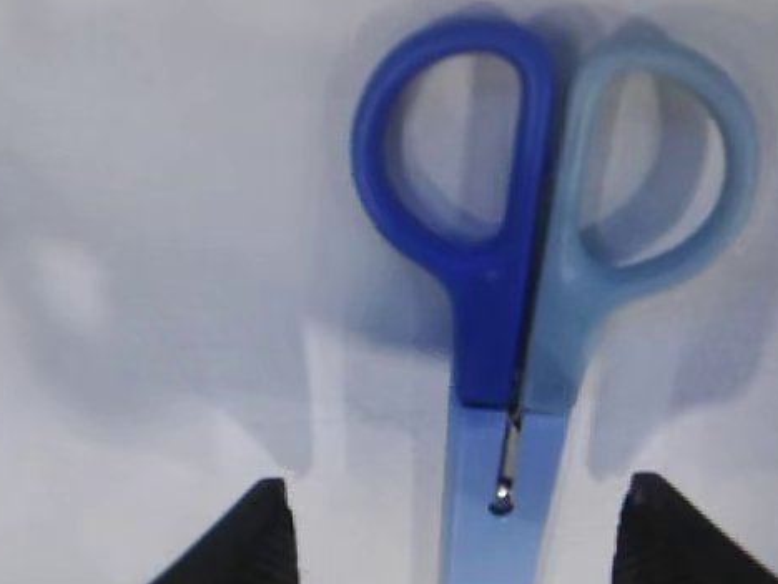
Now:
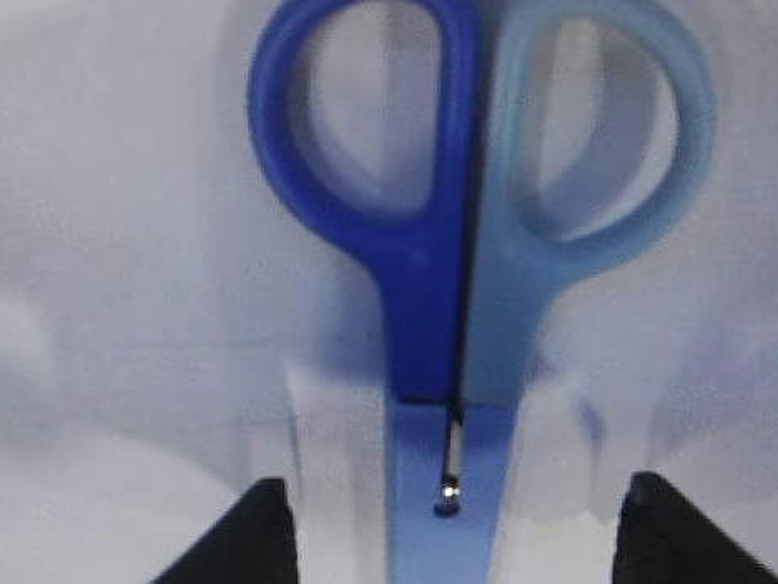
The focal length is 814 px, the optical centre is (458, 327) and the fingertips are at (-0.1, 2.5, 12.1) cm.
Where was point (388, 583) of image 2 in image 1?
[441, 577]
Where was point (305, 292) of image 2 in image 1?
[386, 301]
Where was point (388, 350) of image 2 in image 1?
[456, 359]
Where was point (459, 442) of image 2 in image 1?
[516, 446]
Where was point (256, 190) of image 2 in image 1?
[351, 214]
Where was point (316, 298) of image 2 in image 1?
[396, 307]
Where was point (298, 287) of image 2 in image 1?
[380, 297]
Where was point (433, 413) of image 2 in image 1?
[494, 417]
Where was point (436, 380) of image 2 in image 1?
[498, 387]
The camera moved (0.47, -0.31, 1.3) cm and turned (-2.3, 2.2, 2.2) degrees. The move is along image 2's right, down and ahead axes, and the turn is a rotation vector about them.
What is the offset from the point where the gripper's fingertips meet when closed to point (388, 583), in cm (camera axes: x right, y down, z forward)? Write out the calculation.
Match in image 1: (441, 577)
Lens distortion: small
Corrected for the turn = (441, 577) rotated by (2.3, -2.2, -2.2) degrees = (419, 543)
Shift in y = 543 - 583 = -40 px
Pixels from centre = 543 - 327 = 216 px
Depth = (focal length * move down - pixels from centre * move ahead) / shift = (814 * (-0.31) - 216 * 1.3) / (-40) = (-252.34 - 280.8) / (-40) = -533.14 / (-40) = 13.3 cm
Right of the camera = (x - centre x) * depth / focal length = (388 - 458) * 13.3 / 814 = -1.1 cm
Down from the camera = (y - centre y) * depth / focal length = (583 - 327) * 13.3 / 814 = 4.2 cm
Offset = (right, down, depth) - fingertips = (-1.1, 4.2, 13.3) - (-0.1, 2.5, 12.1) = (-1.0, 1.7, 1.2) cm
Between the fingers? no
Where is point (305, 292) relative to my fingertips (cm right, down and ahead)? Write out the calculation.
Match in image 1: (386, 301)
Lens distortion: small
Corrected for the turn = (386, 301) rotated by (2.3, -2.2, -2.2) degrees = (353, 271)
Shift in x = 353 - 305 = 48 px
Pixels from centre = 353 - 458 = -105 px
Depth = (focal length * move right - pixels from centre * move ahead) / shift = (814 * 0.47 - (-105) * 1.3) / 48 = (382.58 - (-136.5)) / 48 = 519.08 / 48 = 10.8 cm
Right of the camera = (x - centre x) * depth / focal length = (305 - 458) * 10.8 / 814 = -2.0 cm
Down from the camera = (y - centre y) * depth / focal length = (292 - 327) * 10.8 / 814 = -0.5 cm
Offset = (right, down, depth) - fingertips = (-2.0, -0.5, 10.8) - (-0.1, 2.5, 12.1) = (-1.9, -3.0, -1.3) cm
Between the fingers? no
